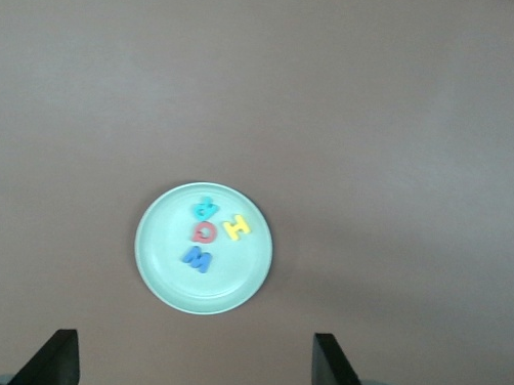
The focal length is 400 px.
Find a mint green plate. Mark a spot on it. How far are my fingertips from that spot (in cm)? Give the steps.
Where the fingertips would meet: at (196, 353), depth ≈ 16.4 cm
Mint green plate: at (237, 267), depth ≈ 60.7 cm
Ahead = object depth − fingertip depth = 60.7 − 16.4 = 44.3 cm
Right of the fingertips ≈ 3.4 cm
Down from the fingertips ≈ 3.7 cm
Straight-line distance = √(ahead² + right² + down²) = √(44.3² + 3.4² + 3.7²) = 44.6 cm
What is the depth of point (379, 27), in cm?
56.5
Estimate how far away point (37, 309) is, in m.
0.625
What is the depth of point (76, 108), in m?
0.584
